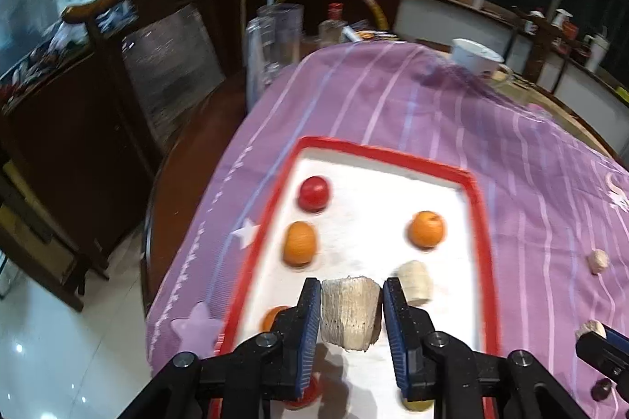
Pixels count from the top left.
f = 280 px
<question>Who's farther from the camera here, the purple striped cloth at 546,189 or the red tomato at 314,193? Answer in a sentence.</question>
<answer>Of the purple striped cloth at 546,189 and the red tomato at 314,193, the one sitting further away is the purple striped cloth.</answer>
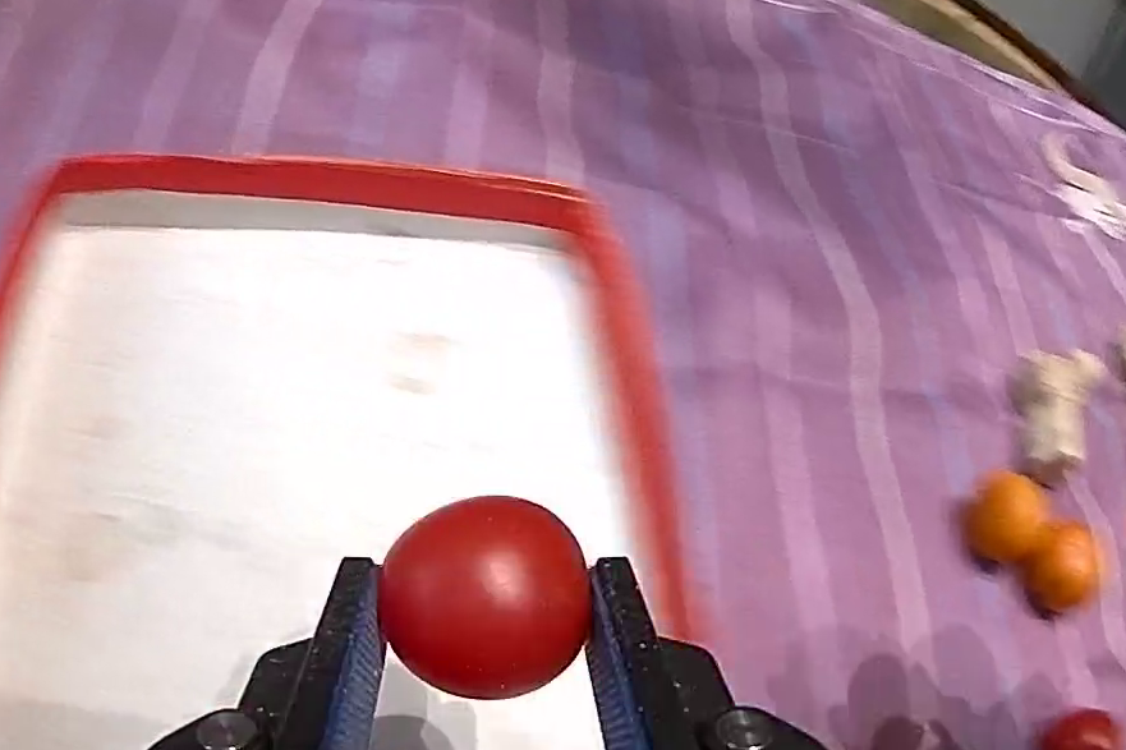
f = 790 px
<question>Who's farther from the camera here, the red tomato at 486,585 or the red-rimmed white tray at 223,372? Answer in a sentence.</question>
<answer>Of the red tomato at 486,585 and the red-rimmed white tray at 223,372, the one sitting further away is the red-rimmed white tray.</answer>
